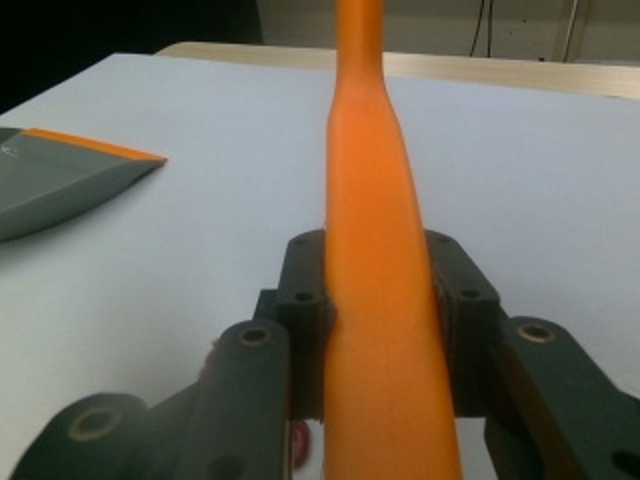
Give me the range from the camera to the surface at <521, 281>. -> 200 mm
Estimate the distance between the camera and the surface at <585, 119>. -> 287 mm
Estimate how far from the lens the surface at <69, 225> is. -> 291 mm
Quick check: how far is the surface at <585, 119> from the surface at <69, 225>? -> 353 mm
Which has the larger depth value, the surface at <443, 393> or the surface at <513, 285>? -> The surface at <513, 285>
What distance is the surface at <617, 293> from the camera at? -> 187 mm
